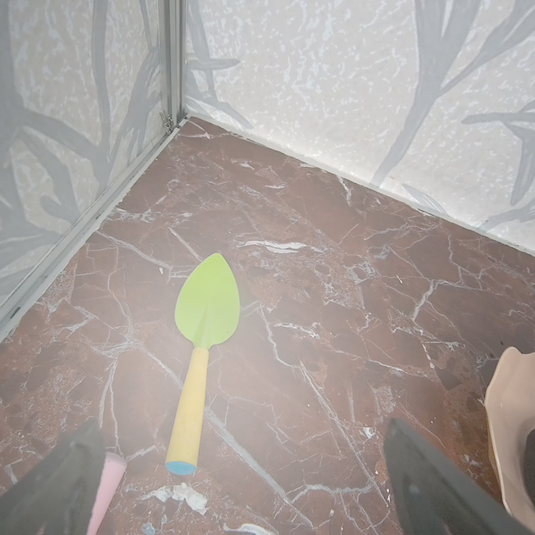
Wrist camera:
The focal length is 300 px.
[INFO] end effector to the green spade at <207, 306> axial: 22.3 cm.
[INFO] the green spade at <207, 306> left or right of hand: Left.
